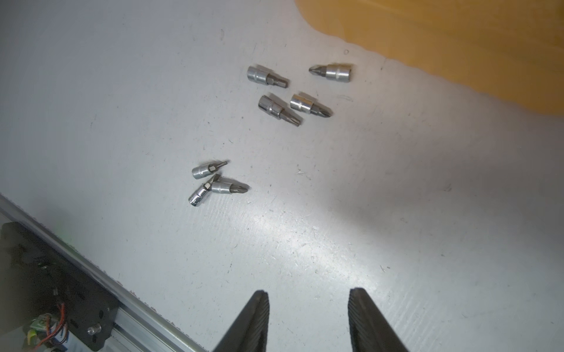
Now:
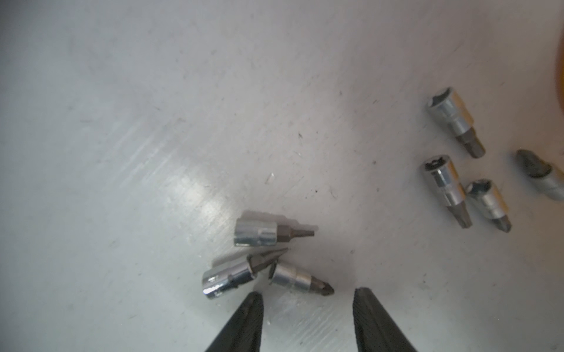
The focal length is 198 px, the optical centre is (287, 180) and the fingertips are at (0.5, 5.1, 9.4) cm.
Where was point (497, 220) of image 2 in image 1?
[311, 111]
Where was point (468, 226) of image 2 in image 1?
[300, 123]
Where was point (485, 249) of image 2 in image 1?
[328, 133]
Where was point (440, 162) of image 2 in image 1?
[261, 99]
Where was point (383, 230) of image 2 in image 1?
[260, 148]
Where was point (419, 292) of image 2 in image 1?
[299, 177]
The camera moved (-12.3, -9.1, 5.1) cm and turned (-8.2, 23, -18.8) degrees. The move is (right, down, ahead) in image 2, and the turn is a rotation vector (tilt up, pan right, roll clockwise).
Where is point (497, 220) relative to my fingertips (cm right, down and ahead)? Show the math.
Match in image 1: (311, 111)
Lens distortion: small
Without the rotation = (311, 111) rotated by (8.2, -23, 18.8) degrees = (258, 76)
Shift in x = 258 - 497 = -239 px
Pixels from centre = 258 - 287 = -29 px
Depth = (focal length * move right - pixels from centre * move ahead) / shift = (198 * (-12.3) - (-29) * 5.1) / (-239) = (-2435.4 - (-147.9)) / (-239) = -2287.5 / (-239) = 9.6 cm
Right of the camera = (x - centre x) * depth / focal length = (497 - 287) * 9.6 / 198 = 10.2 cm
Down from the camera = (y - centre y) * depth / focal length = (220 - 180) * 9.6 / 198 = 1.9 cm
Offset = (right, down, depth) - fingertips = (10.2, 1.9, 9.6) - (0.5, 5.1, 9.4) = (9.7, -3.2, 0.2) cm
Between the fingers? no
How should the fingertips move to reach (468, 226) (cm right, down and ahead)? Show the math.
Match in image 1: (300, 123)
Lens distortion: small
Without the rotation = (300, 123) rotated by (8.2, -23, 18.8) degrees = (243, 82)
Shift in x = 243 - 468 = -225 px
Pixels from centre = 243 - 287 = -44 px
Depth = (focal length * move right - pixels from centre * move ahead) / shift = (198 * (-12.3) - (-44) * 5.1) / (-225) = (-2435.4 - (-224.4)) / (-225) = -2211 / (-225) = 9.8 cm
Right of the camera ≈ 8.9 cm
Down from the camera ≈ 2.1 cm
Offset = (right, down, depth) - fingertips = (8.9, 2.1, 9.8) - (0.5, 5.1, 9.4) = (8.4, -3.0, 0.4) cm
Between the fingers? no
